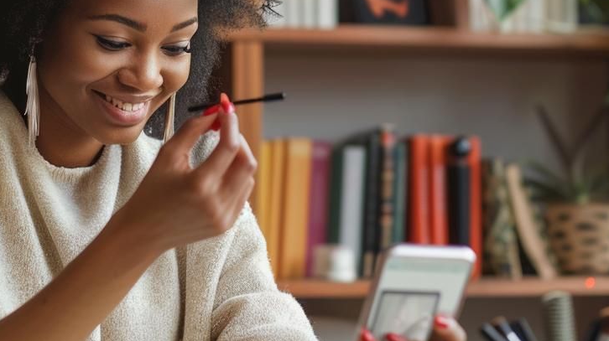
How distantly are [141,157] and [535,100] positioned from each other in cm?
160

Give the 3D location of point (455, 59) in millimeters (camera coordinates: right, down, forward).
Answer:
(334, -245, 3084)

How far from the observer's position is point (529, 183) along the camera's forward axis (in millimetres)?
3024

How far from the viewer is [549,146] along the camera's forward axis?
10.2 ft

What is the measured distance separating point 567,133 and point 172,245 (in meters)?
2.01

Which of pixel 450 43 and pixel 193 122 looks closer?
pixel 193 122

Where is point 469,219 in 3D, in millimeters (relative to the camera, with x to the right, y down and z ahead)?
(329, 99, 2806)

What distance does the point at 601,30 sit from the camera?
2.88 meters

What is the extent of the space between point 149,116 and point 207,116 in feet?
1.25

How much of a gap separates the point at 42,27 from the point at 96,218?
23 cm

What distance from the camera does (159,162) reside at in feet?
4.02

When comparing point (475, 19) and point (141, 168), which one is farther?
point (475, 19)

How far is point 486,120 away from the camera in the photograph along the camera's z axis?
3.09 metres

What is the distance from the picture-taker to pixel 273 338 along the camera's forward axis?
1.52 m

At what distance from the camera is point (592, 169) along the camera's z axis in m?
3.12

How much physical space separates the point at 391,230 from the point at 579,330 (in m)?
0.60

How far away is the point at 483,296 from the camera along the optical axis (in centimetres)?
285

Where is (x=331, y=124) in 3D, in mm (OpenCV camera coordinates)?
(59, -100, 3013)

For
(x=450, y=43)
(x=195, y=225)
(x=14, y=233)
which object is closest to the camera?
(x=195, y=225)

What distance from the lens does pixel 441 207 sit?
281 cm

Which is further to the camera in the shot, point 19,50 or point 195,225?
point 19,50

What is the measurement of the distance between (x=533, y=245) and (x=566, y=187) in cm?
23

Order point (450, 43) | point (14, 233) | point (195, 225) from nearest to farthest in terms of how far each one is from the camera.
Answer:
point (195, 225) < point (14, 233) < point (450, 43)
